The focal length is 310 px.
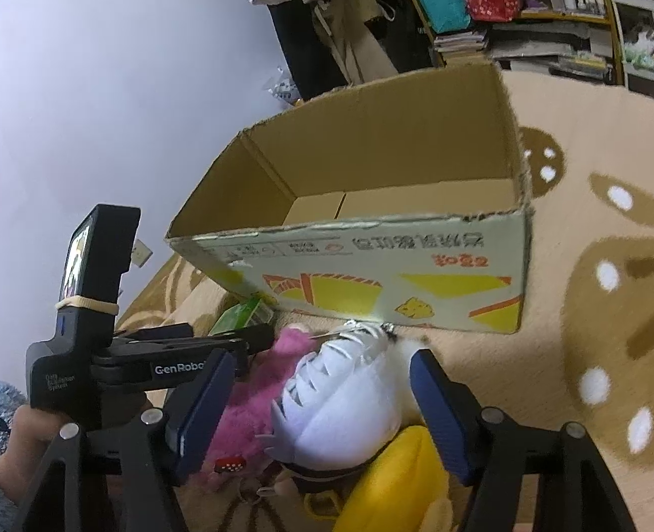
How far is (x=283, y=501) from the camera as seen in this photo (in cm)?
16.2

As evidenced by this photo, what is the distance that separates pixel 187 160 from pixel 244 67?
0.451 m

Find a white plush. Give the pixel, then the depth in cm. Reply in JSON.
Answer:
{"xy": [343, 406], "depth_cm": 10.4}

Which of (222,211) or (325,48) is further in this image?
(325,48)

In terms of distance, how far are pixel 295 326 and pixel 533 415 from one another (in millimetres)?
193

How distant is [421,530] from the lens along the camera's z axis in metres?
0.071

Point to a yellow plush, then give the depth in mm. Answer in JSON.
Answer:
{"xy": [389, 512], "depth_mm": 81}

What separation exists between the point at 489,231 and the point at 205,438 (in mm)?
117

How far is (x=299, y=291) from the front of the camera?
21.2cm

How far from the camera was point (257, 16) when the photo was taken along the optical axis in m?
0.970

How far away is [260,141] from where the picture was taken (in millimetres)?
292

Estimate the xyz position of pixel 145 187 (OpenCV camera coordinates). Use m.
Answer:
(-0.689, -0.305, 1.011)

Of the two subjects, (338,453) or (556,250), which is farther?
(556,250)

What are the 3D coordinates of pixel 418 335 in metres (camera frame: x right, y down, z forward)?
(0.062, 0.047, 0.199)

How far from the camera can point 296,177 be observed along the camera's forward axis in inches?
12.76

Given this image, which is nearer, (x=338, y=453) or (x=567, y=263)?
(x=338, y=453)

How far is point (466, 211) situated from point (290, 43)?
1071mm

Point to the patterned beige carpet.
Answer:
(624,291)

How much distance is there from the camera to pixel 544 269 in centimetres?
17.6

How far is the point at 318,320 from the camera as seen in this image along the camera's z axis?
248mm
